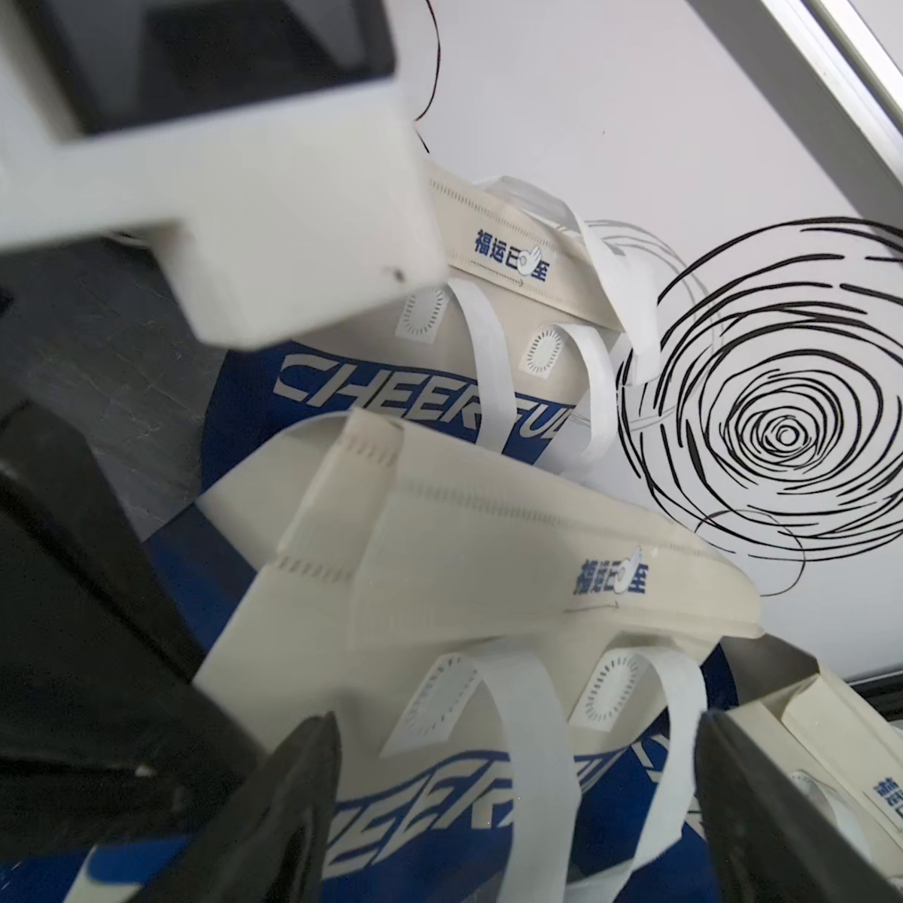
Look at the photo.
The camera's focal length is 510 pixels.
Is the bag at (459, 359) less than 30 centimeters away from the gripper tips or not? yep
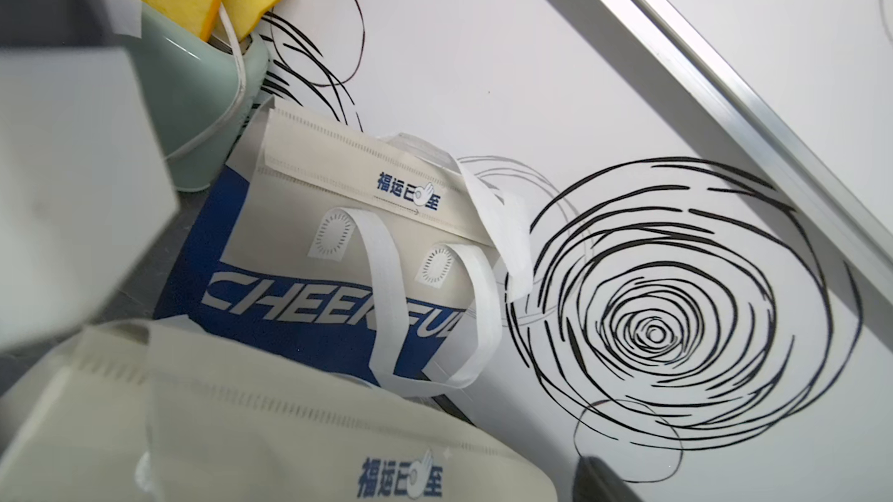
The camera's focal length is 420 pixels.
Is the bag at (339, 254) less than 33 centimeters away from the gripper tips or not? yep
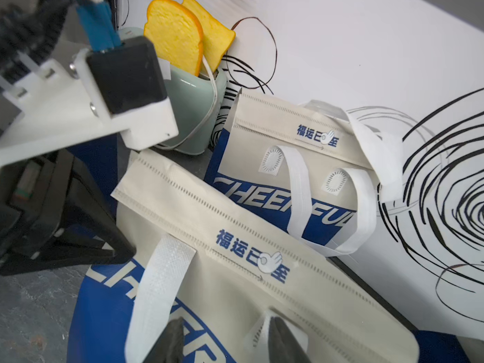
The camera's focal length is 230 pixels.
Is the bag at (307, 205) less than 13 centimeters away from the gripper tips or not? nope
